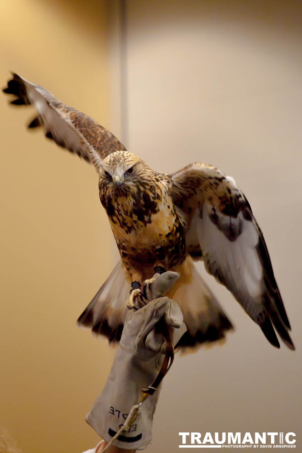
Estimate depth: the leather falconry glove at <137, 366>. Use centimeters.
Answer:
Approximately 104.2 cm.
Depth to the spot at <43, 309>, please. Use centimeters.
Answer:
I'd estimate 147.3 cm.
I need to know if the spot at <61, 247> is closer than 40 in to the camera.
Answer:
no
